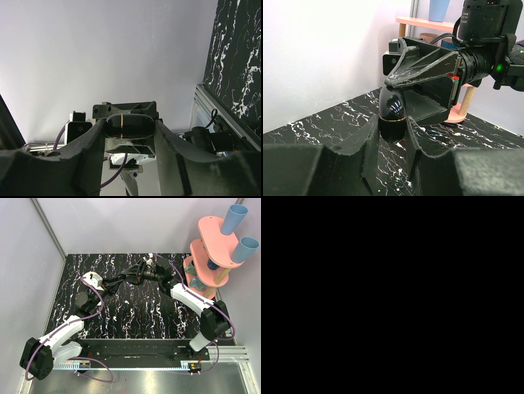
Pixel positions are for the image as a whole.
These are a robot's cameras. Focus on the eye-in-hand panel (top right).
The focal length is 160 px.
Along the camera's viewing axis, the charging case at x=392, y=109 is 4.8 inches out.
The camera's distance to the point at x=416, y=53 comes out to 8.0 inches.
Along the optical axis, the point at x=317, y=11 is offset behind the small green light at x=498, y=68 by 10.6 inches.
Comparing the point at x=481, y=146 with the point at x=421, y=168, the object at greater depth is the point at x=481, y=146.
